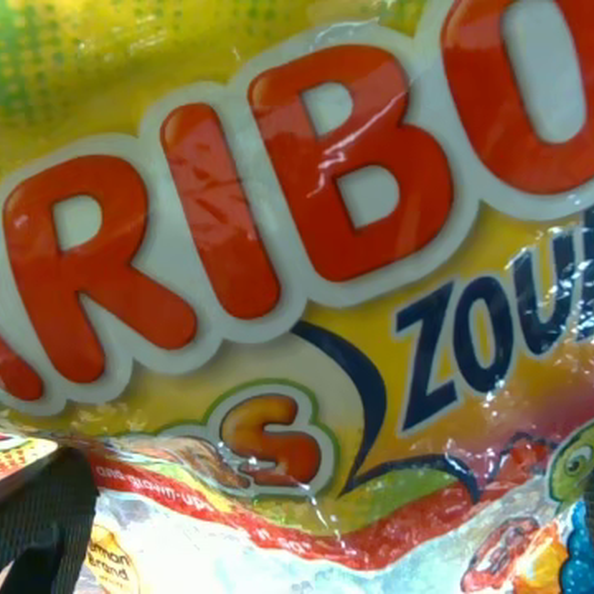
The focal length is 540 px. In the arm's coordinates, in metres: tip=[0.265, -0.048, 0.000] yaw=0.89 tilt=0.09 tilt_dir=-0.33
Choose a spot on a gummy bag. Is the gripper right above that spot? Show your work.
Gummy bag: at (273, 246)
Going straight down, the gripper lands at: (335, 491)
Gap right in the image ≈ -0.007 m
Gap up in the image ≈ 0.055 m
Image right, in the arm's axes = (cos(yaw), sin(yaw)) = (cos(0.89), sin(0.89)) = (0.629, 0.777)
Image up, in the arm's axes = (-sin(yaw), cos(yaw)) = (-0.777, 0.629)
Move = gap right × image right + gap up × image up = -0.007 × (0.629, 0.777) + 0.055 × (-0.777, 0.629) = (-0.047, 0.029) m
Goal = tip + move = (0.265, -0.048) + (-0.047, 0.029) = (0.218, -0.019) m
Distance to move = √((-0.047)² + 0.029²) = 0.055 m
Lined up (within 0.02 m)? 0.055 ≥ 0.02, so no
